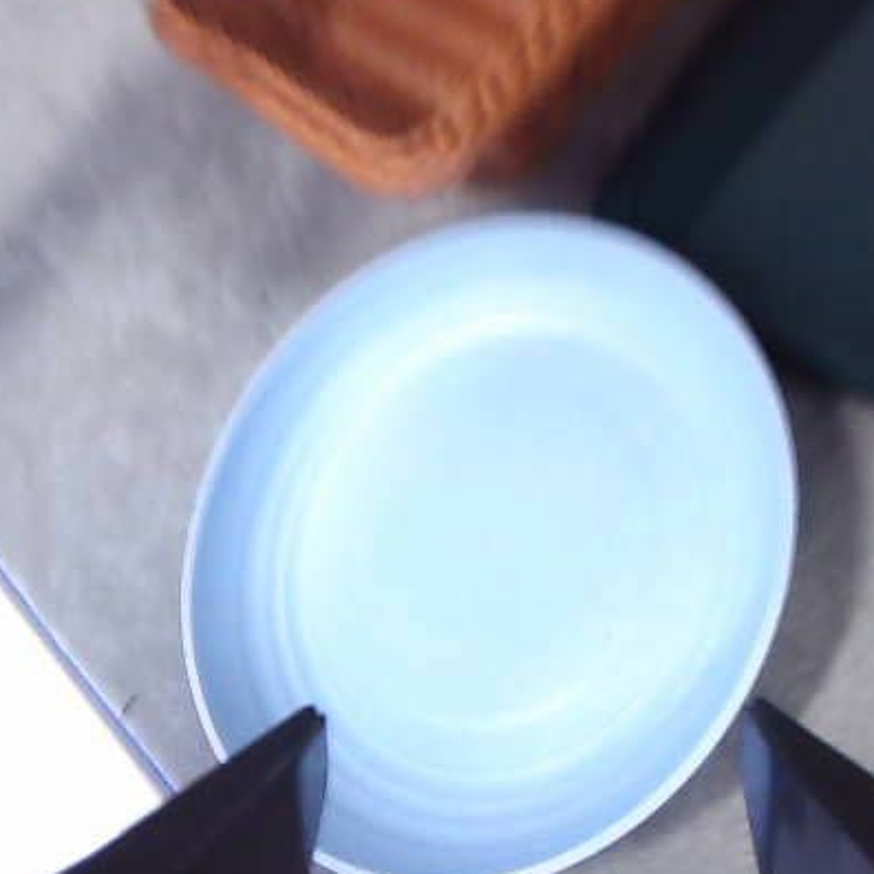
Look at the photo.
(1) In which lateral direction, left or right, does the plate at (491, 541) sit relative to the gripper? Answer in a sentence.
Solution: With respect to the fingers, the plate at (491, 541) is located on the left.
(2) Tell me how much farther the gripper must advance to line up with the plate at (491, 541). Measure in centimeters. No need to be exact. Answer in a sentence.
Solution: The plate at (491, 541) lies ahead of the gripper tips, along the gripper axis, by 18cm.
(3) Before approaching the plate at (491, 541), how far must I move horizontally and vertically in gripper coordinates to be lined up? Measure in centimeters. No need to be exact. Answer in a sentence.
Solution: In the gripper's own frame, pointing the fingers straight at the plate at (491, 541) calls for a shift of 1cm left and 5cm down.
